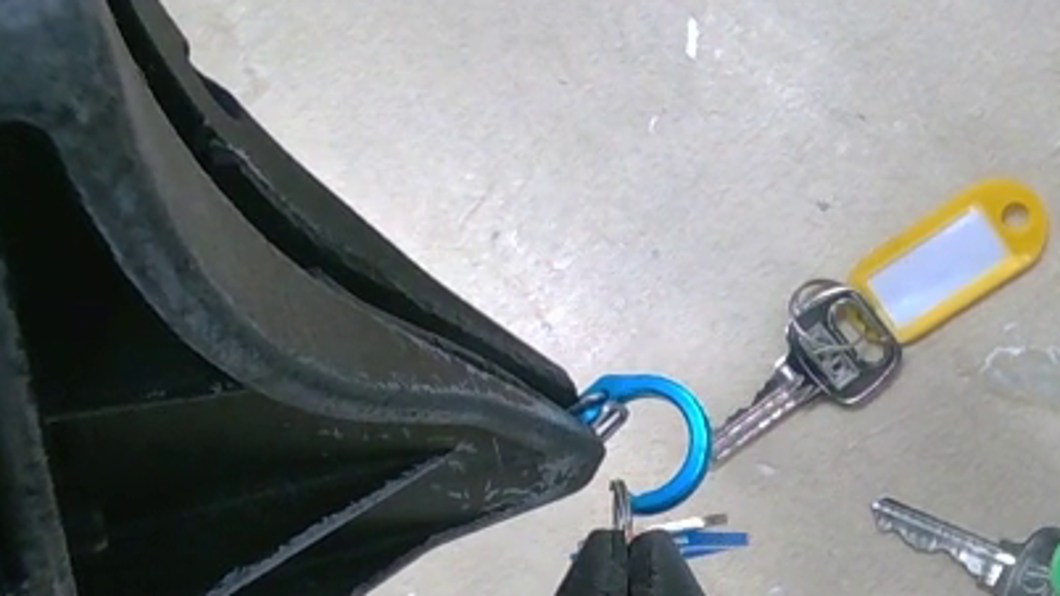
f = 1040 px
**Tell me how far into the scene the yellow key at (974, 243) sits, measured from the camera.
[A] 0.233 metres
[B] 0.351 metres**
[A]

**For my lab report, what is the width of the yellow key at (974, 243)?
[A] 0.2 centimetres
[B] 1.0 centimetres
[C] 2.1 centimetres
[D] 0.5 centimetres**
[C]

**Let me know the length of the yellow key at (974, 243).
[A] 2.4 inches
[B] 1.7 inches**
[B]

